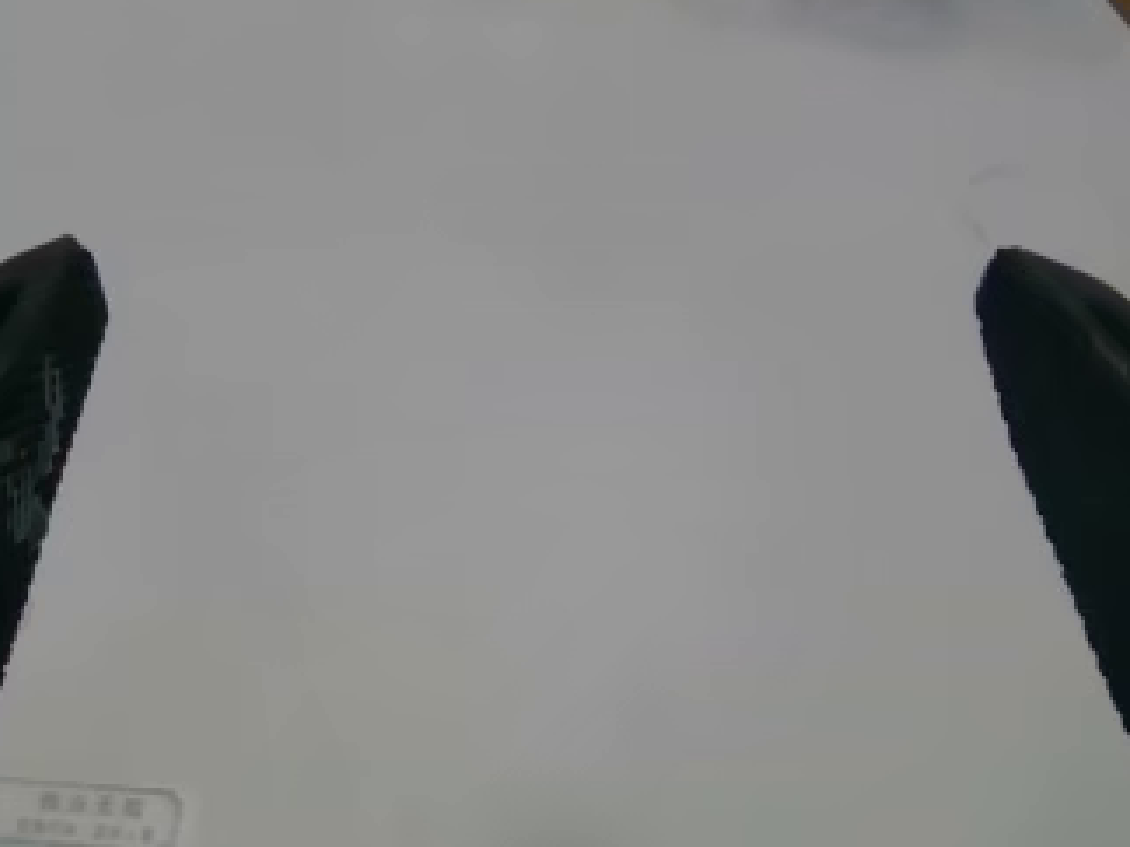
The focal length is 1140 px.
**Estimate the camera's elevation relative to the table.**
The camera is at 22.5 centimetres.

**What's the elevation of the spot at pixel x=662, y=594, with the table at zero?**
It's 0.0 centimetres up.

